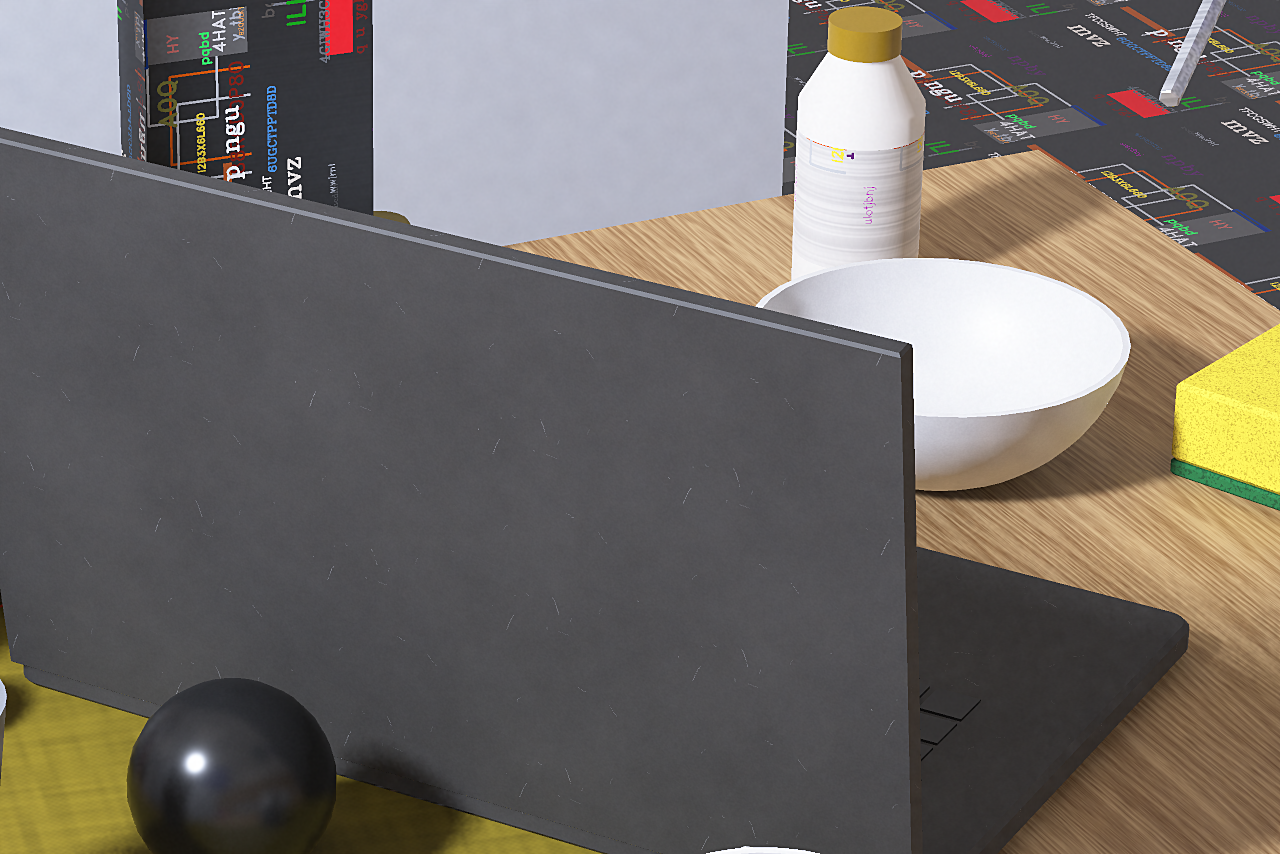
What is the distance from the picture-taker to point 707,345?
54.47 inches

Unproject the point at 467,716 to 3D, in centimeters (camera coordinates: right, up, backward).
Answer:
(-5.6, -9.4, -151.4)

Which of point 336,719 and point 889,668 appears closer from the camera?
point 889,668

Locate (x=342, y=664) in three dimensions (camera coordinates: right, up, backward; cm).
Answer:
(-9.7, -7.8, -153.0)

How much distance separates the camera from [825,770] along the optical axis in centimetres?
144.9

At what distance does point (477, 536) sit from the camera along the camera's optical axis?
147.0 cm

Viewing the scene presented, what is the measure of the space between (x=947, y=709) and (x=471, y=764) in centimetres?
17.0

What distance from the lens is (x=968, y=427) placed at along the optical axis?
171.3 cm

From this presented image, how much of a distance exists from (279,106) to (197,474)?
0.363 metres

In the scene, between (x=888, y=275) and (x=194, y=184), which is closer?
(x=194, y=184)

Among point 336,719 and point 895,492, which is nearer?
point 895,492

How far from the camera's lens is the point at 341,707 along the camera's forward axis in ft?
5.054

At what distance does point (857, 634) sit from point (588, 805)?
0.139 m

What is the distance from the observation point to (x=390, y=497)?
148.0 centimetres

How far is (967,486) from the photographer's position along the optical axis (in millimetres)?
1752

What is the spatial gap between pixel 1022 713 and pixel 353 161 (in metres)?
0.431

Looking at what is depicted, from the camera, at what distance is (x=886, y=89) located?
6.201 ft
